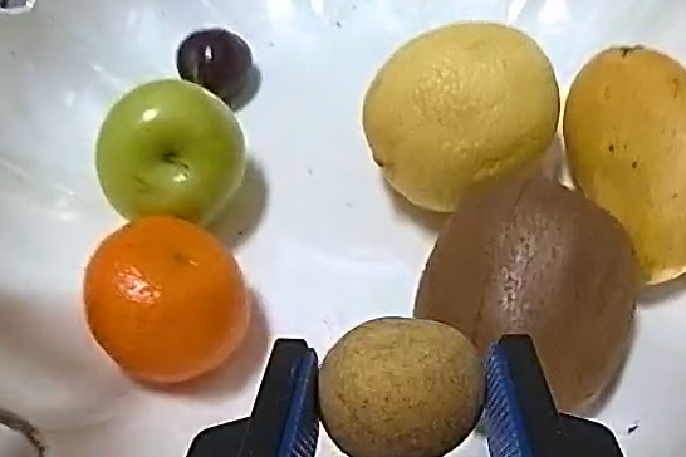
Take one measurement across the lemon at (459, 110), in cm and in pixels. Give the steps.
Actual size ≈ 6.0 cm
Edges: (371, 157), (550, 63)
Size in the image = √((550 - 371)² + (157 - 63)²) = 202 px
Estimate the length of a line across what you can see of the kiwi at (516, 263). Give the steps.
Actual size ≈ 5.5 cm
Edges: (448, 221), (631, 336)
Size in the image = √((631 - 448)² + (336 - 221)²) = 216 px
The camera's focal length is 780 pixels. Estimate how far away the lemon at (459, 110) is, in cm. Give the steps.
Distance = focal length · actual size / size in the image = 780 · 6.0 / 202 = 23.2 cm
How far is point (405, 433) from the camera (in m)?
0.11
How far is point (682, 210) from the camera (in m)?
0.20
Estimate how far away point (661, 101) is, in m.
0.21
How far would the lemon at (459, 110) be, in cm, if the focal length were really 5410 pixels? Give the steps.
Distance = focal length · actual size / size in the image = 5410 · 6.0 / 202 = 160.7 cm
